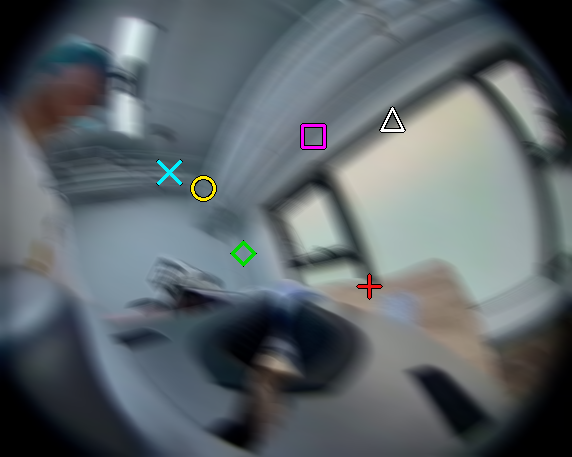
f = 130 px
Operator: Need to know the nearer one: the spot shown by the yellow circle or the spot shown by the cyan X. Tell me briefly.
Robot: The spot shown by the cyan X, I think.
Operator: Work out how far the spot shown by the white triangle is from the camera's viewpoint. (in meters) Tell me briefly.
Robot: 0.74 meters from the camera.
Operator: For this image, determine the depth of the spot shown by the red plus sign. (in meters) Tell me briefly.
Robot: Approximately 0.70 meters.
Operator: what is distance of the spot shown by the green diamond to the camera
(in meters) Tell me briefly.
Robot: About 2.10 meters.
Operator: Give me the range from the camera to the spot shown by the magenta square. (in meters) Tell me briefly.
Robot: I'd say 0.99 meters.
